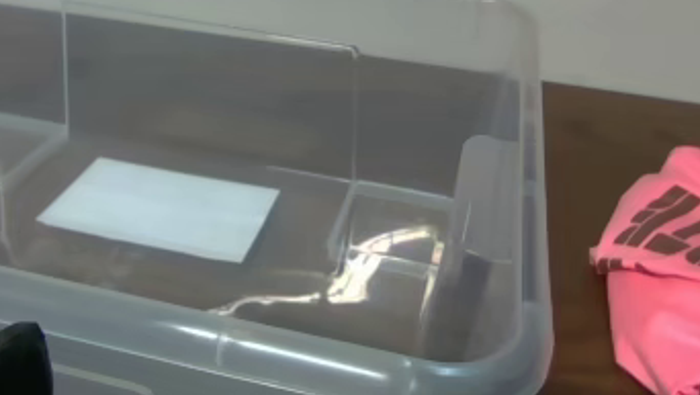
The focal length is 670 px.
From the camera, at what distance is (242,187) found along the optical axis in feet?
1.372

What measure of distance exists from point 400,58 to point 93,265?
20.3 centimetres

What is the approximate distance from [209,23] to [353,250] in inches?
6.28

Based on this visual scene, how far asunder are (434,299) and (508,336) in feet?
0.654

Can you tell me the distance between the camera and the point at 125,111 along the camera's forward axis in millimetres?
439

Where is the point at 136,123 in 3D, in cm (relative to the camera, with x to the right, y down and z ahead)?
(-14.1, -4.9, 44.3)

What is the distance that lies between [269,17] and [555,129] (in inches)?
10.25

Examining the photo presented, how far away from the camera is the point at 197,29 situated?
15.65 inches

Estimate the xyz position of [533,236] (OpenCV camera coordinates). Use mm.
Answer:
(51, 11, 184)

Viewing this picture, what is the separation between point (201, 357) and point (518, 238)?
9.0 cm

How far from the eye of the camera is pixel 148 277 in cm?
35.3

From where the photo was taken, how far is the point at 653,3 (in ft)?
1.775

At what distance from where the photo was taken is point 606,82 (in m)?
0.589

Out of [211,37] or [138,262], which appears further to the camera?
[211,37]

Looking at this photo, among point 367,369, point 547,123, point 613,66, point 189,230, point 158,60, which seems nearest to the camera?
point 367,369

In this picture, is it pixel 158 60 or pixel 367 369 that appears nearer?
pixel 367 369

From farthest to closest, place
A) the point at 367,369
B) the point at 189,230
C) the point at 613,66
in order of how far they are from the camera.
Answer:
the point at 613,66 > the point at 189,230 > the point at 367,369

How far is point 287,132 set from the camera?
0.425m

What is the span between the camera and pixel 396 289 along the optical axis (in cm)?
36.0

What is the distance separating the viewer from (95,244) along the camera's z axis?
0.369m

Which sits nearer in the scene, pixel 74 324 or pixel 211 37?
pixel 74 324

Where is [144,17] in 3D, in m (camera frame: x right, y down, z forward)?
(-0.125, -0.110, 0.399)

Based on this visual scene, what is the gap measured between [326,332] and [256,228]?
86mm
